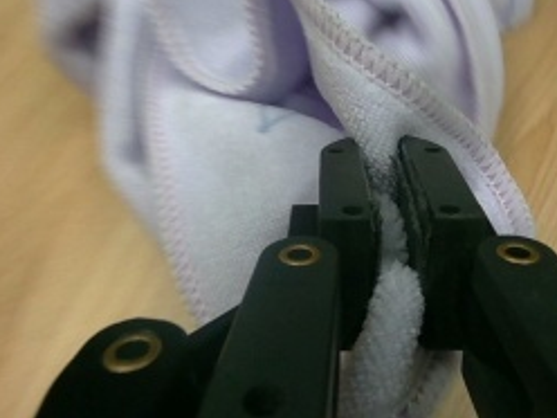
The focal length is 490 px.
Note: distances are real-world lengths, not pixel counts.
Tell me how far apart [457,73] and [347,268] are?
109 mm

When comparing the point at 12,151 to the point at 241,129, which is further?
the point at 12,151

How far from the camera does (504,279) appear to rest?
0.209ft

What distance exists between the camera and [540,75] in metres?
0.19

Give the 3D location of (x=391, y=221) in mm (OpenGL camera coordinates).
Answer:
(24, -3, -99)

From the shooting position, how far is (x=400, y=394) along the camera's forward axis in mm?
85

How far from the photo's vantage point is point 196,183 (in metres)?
0.12

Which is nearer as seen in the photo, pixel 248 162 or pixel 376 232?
pixel 376 232

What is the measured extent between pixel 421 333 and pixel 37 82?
0.21 metres

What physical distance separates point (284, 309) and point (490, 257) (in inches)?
1.23

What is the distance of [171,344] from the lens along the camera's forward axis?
6.2cm

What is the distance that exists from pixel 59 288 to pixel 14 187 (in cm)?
5.0

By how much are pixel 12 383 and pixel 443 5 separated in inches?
7.45

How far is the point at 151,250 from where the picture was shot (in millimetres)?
183

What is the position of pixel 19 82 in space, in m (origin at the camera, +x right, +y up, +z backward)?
(-0.114, 0.057, -0.232)

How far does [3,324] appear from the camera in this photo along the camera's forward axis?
0.18m

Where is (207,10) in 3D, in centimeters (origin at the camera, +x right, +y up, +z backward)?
(-2.0, 5.8, -14.4)

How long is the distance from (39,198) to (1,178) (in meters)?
0.02

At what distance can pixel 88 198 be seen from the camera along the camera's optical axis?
19.7 centimetres

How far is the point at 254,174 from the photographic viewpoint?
0.12 metres

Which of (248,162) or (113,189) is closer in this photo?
(248,162)

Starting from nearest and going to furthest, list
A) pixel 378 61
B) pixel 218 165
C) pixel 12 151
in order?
pixel 378 61, pixel 218 165, pixel 12 151

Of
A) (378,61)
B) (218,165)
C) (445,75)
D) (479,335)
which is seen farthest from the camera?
(445,75)
